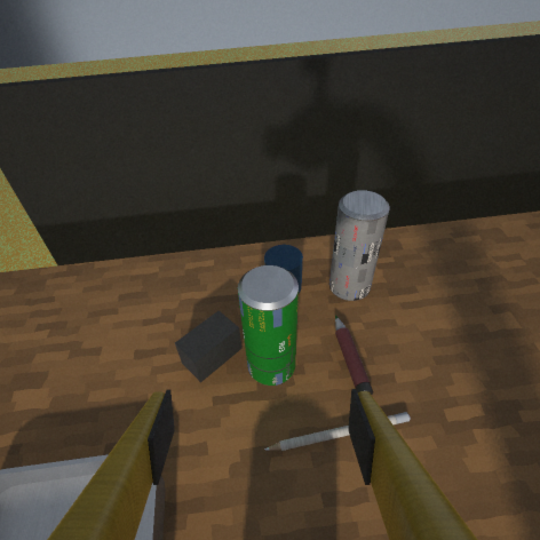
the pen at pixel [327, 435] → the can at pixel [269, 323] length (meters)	0.128
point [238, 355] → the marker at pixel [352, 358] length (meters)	0.127
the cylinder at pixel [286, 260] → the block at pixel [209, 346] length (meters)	0.143
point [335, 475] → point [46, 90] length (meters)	0.741
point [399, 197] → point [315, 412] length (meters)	0.684
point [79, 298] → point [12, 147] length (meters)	0.417
